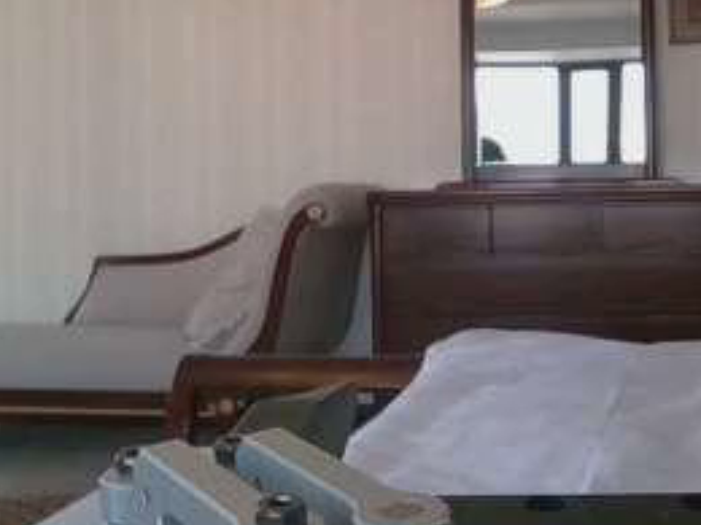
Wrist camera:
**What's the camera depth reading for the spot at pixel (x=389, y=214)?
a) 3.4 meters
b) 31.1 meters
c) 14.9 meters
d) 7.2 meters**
a) 3.4 meters

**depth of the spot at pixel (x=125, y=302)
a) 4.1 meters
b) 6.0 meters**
a) 4.1 meters

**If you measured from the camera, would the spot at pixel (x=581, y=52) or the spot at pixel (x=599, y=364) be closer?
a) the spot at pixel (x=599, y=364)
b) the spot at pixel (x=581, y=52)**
a) the spot at pixel (x=599, y=364)

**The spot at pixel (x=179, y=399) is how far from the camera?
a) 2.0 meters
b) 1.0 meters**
a) 2.0 meters

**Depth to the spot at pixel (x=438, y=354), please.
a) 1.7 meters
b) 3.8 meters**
a) 1.7 meters

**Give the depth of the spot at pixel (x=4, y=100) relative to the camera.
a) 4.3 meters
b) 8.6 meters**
a) 4.3 meters

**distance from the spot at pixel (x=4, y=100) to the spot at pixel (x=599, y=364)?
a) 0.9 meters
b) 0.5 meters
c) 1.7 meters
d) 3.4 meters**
d) 3.4 meters

